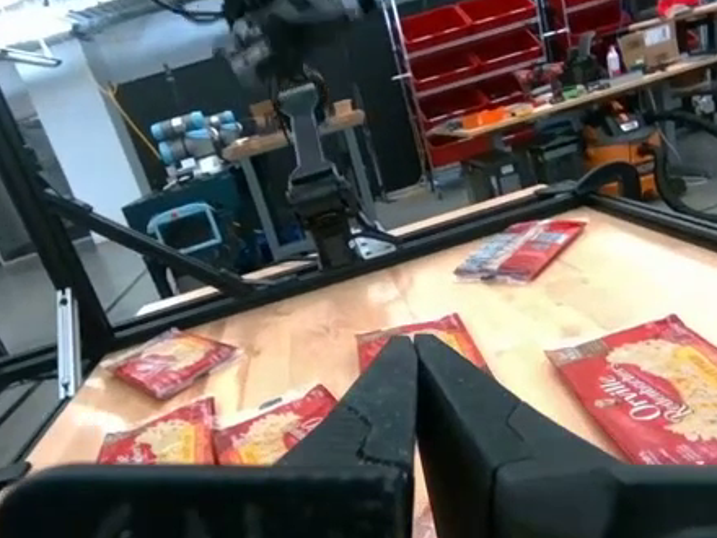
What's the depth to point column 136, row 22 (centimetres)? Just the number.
474.9
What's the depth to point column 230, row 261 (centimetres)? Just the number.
281.0
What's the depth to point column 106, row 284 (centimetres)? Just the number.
435.3
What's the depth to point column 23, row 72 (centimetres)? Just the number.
485.2
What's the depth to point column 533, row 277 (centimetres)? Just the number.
57.8
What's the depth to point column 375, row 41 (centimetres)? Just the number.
410.2
